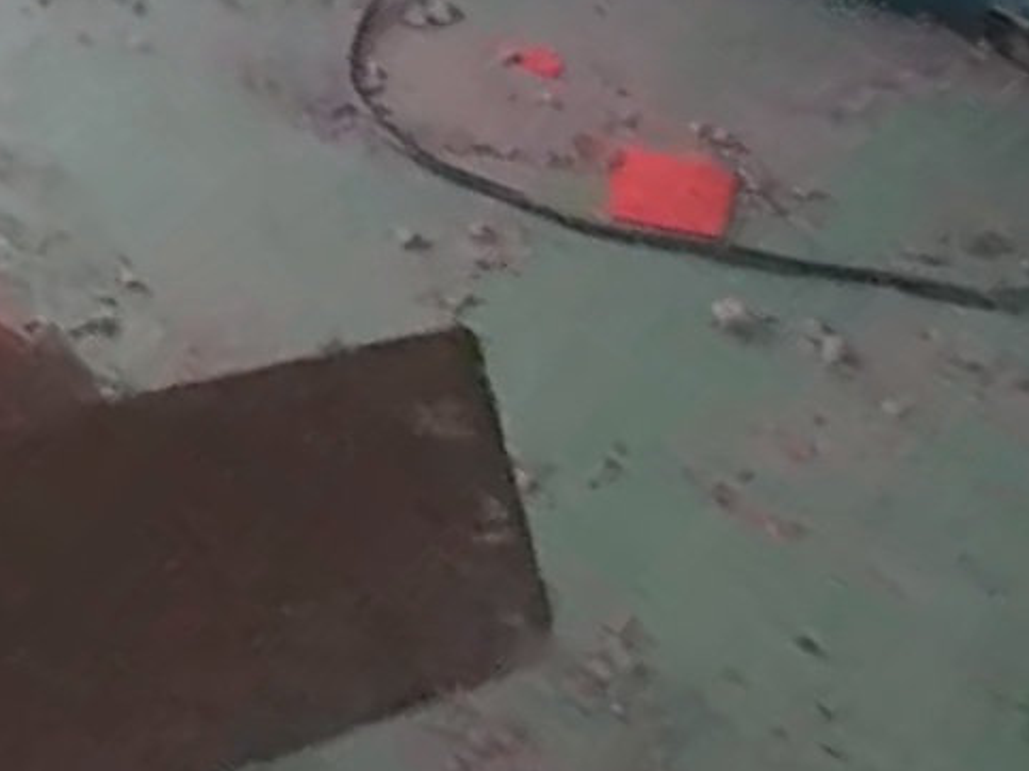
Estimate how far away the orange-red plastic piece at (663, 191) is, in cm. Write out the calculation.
Edge pixels: (607, 182), (733, 201)
Actual size ≈ 6.8 cm
Apparent size = √((733 − 607)² + (201 − 182)²) = 127 px
Focal length ≈ 1410 px
Distance = focal length × actual size / apparent size = 1410 × 6.8 / 127 = 75.5 cm
